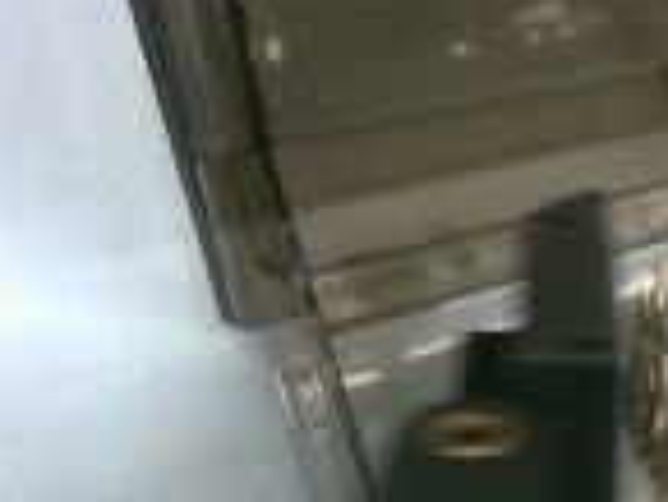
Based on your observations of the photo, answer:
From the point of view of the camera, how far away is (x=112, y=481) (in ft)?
0.477

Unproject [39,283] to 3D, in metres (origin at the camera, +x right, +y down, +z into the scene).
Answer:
(-0.042, 0.005, 0.162)

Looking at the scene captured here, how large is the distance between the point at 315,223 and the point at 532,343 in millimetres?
80

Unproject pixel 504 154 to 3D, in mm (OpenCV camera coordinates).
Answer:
(29, -16, 165)

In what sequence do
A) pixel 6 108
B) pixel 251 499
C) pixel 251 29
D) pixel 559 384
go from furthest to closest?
1. pixel 6 108
2. pixel 251 499
3. pixel 251 29
4. pixel 559 384

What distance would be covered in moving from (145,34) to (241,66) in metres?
0.011

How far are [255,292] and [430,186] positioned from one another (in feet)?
0.111

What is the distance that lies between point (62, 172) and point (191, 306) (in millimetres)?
33

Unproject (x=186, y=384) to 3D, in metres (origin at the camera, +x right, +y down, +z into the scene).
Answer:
(-0.020, 0.019, 0.152)

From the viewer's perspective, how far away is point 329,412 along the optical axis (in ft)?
0.482

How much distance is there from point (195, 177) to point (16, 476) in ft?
0.171

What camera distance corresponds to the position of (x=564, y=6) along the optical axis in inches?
4.53

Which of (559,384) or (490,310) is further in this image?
(490,310)

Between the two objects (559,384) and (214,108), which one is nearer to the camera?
(559,384)

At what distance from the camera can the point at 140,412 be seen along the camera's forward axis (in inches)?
5.92

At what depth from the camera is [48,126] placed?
178mm

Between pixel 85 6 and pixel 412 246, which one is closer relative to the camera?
pixel 412 246

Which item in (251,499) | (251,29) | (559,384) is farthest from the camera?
(251,499)

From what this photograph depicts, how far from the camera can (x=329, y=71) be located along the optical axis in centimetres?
11.5

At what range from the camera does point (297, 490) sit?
0.468 ft

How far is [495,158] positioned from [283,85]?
2.32 inches

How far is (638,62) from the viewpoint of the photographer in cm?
12.6

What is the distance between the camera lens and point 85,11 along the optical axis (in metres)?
0.191
